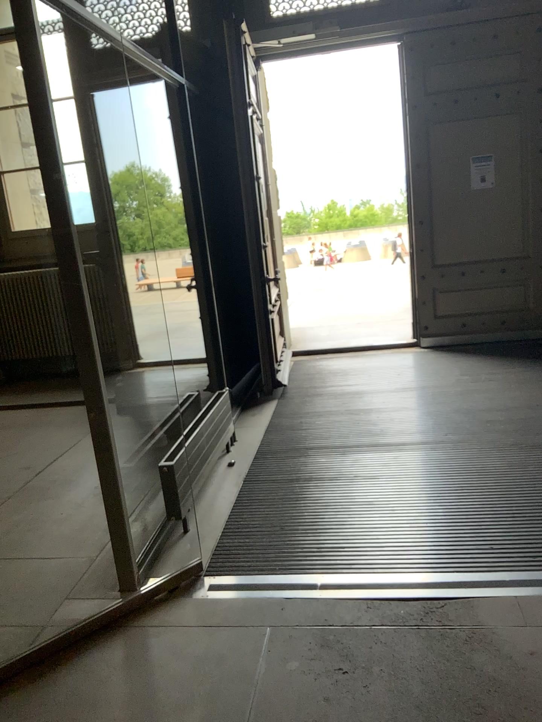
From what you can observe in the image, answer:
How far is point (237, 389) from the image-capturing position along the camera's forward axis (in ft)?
15.8

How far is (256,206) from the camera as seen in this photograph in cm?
473

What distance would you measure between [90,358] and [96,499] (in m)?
1.41

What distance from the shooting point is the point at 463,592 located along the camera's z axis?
2266 mm

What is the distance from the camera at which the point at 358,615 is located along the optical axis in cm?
220

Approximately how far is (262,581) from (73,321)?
1.28 m

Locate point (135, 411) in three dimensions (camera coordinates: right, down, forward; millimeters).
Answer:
(-1079, 418, 4762)

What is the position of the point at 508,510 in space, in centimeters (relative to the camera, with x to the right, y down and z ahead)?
(110, 71, 281)

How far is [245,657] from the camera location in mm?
2051

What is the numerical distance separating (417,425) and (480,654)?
212 cm

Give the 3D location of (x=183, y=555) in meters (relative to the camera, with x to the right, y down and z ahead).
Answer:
(-0.40, 0.89, 2.73)

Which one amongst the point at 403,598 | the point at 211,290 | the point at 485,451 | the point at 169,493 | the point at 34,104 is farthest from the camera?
the point at 211,290

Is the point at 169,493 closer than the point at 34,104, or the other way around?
the point at 34,104

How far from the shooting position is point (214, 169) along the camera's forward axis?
4.42 m

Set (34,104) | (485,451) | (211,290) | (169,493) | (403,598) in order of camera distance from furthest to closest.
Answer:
(211,290), (485,451), (169,493), (403,598), (34,104)

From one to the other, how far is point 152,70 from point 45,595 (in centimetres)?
261

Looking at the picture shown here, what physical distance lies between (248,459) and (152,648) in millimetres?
1696

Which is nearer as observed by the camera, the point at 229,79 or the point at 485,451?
the point at 485,451

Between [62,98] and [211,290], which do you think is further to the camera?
[211,290]

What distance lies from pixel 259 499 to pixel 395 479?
2.42ft

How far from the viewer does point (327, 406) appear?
459 cm

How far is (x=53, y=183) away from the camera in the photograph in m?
2.17

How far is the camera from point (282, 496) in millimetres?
3215
